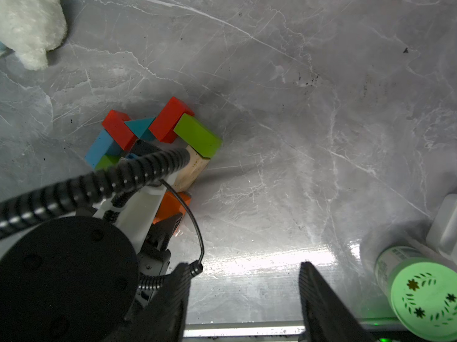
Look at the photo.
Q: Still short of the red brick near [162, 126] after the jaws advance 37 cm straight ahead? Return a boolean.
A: False
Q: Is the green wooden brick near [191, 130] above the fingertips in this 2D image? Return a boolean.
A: True
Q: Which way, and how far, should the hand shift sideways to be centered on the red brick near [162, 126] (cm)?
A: Left 10.8 cm
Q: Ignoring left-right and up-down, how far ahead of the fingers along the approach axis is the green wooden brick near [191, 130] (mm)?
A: 212 mm
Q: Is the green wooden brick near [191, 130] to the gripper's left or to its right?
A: Left
